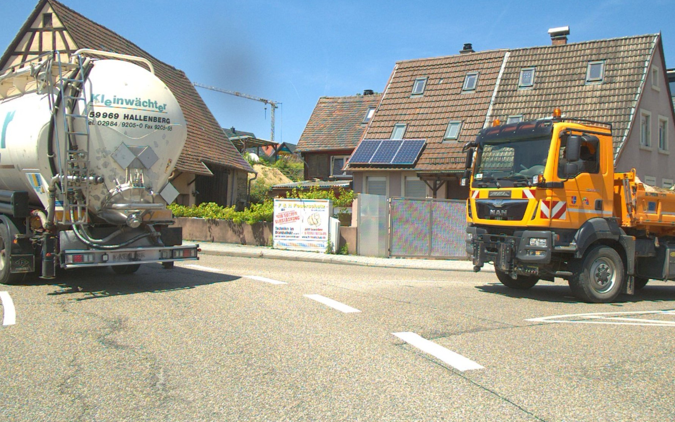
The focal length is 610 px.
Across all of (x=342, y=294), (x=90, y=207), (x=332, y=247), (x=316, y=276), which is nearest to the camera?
(x=90, y=207)

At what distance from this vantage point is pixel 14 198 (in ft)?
34.5

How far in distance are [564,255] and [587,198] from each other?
137 cm

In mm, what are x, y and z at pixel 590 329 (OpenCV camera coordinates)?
(3145, 1399, 7591)

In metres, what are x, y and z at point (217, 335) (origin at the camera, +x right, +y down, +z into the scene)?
(-1.37, 1.35, 7.01)

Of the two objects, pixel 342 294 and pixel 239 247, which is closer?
pixel 342 294

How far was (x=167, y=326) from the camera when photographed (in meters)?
7.55

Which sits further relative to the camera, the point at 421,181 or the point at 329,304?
the point at 421,181

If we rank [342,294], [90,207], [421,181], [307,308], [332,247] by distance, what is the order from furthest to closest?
[421,181] → [332,247] → [342,294] → [90,207] → [307,308]

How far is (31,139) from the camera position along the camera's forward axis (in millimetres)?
9582

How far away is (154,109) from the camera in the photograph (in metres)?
9.96

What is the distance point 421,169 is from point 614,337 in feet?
56.6

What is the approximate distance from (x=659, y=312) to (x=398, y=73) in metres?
21.0

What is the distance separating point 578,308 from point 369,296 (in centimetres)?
329

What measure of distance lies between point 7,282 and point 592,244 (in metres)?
10.1

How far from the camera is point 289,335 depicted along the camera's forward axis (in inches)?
270

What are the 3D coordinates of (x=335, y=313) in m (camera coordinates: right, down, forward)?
(-0.03, 1.31, 8.29)

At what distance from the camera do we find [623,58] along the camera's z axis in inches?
938

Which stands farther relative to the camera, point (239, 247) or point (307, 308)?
point (239, 247)

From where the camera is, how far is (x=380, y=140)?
26363mm

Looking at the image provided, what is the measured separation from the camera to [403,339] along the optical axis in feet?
21.9

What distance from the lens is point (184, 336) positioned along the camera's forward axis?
6.96 m

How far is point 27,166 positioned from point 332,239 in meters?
10.3
